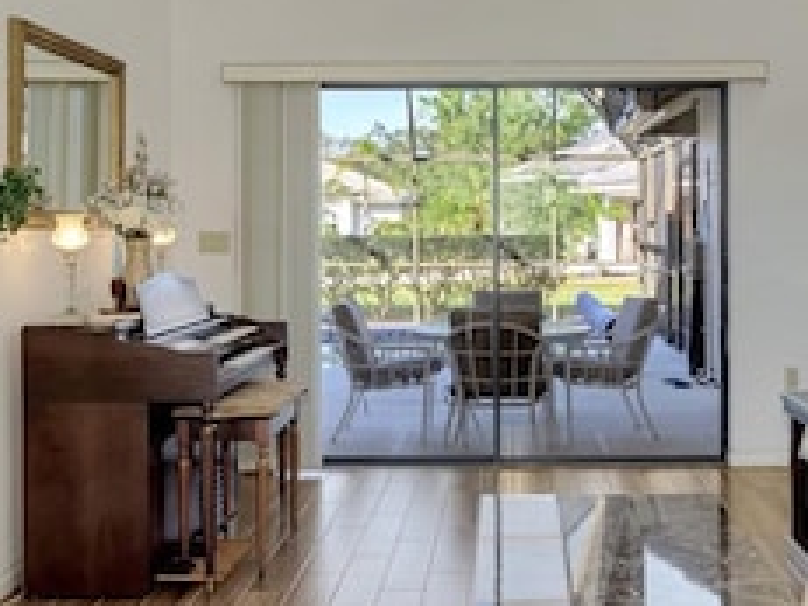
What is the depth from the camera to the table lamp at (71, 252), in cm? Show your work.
Opposite edges: (71, 210), (71, 315)
Actual size across the view ≈ 38.9 cm
Size in the image = 315 − 210 = 105 px
Focal length ≈ 1160 px
Depth = focal length × actual size / size in the image = 1160 × 38.9 / 105 = 429.8 cm
